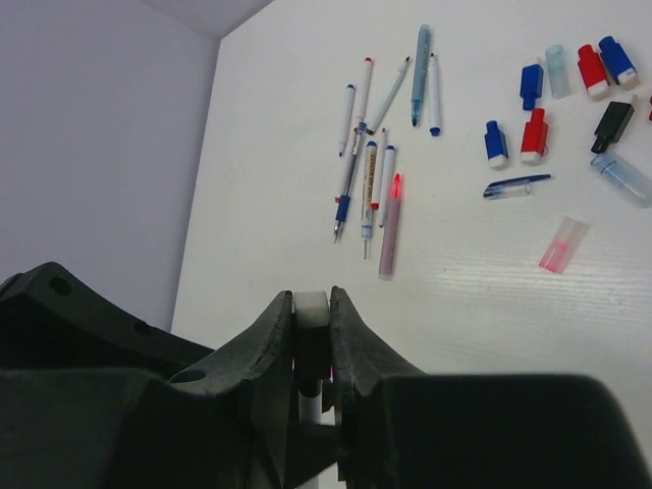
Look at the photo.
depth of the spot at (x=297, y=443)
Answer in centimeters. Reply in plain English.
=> Seen from the camera, the spot at (x=297, y=443) lies at a depth of 13.7cm.
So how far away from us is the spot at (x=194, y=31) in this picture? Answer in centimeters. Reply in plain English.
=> The camera sees the spot at (x=194, y=31) at a depth of 79.3cm.
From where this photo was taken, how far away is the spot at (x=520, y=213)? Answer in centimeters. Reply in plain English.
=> The camera is separated from the spot at (x=520, y=213) by 30.5cm.
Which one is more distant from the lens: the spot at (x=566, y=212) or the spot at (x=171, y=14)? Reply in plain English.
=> As for the spot at (x=566, y=212) and the spot at (x=171, y=14), the farther away is the spot at (x=171, y=14).
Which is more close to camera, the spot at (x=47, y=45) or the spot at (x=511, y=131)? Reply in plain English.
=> In the depth comparison of the spot at (x=47, y=45) and the spot at (x=511, y=131), the closer one is the spot at (x=511, y=131).
